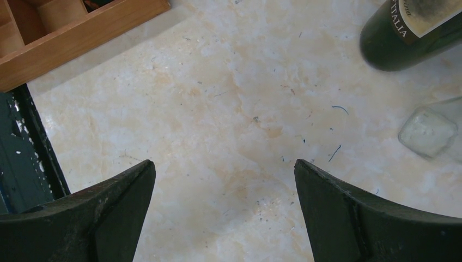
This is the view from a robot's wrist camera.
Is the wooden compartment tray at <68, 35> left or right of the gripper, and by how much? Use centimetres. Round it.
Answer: 19 centimetres to the left
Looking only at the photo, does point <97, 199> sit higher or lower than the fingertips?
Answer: Lower
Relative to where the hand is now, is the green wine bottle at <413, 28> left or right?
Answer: Right
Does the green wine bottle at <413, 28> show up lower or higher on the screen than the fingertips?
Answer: Higher
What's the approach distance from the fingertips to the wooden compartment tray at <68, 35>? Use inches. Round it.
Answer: 7 inches
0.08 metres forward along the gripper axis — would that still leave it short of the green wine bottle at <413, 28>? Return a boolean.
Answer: True
